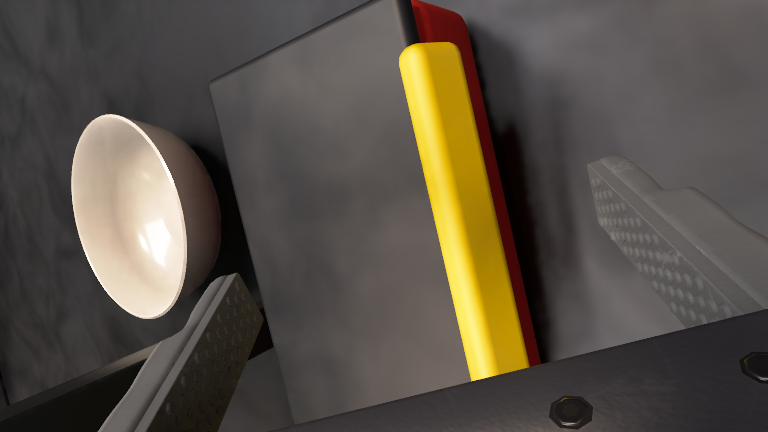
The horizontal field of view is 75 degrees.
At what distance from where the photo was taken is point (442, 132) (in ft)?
0.509

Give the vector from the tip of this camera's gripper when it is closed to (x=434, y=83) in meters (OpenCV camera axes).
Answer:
(0.007, -0.051, -0.001)

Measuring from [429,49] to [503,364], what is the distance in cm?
10.3

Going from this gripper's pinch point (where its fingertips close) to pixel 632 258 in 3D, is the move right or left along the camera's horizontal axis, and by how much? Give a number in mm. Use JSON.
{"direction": "right", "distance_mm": 54}

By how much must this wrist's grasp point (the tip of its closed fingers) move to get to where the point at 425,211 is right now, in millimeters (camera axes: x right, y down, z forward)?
(6, -12, 25)

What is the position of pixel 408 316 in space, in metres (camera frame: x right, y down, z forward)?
(0.009, 0.039, 0.193)

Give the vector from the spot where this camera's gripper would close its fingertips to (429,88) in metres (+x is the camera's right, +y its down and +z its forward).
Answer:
(0.005, -0.049, -0.002)

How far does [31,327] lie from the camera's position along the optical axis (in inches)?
22.99

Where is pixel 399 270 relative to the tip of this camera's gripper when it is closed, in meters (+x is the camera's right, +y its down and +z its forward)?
(-0.003, 0.011, 0.036)

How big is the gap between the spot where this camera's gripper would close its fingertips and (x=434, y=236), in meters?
0.026

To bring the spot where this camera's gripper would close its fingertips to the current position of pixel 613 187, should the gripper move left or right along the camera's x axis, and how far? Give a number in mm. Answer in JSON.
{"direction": "right", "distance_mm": 49}

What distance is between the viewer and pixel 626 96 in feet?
0.618

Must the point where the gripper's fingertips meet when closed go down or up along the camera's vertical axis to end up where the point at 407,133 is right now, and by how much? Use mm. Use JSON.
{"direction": "up", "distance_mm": 39}

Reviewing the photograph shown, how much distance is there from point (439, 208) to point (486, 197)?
0.056 ft

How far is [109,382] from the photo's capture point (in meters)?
0.212

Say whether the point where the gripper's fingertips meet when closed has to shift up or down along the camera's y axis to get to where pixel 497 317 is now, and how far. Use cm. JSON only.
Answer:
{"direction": "down", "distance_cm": 2.3}

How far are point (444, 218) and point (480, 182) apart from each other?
0.017 m

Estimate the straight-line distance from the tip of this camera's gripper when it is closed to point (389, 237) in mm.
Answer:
36

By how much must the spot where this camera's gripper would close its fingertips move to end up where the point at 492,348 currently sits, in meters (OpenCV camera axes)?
(0.026, 0.032, 0.004)

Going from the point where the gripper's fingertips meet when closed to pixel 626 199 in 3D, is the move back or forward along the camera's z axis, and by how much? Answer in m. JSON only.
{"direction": "back", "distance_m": 0.038}
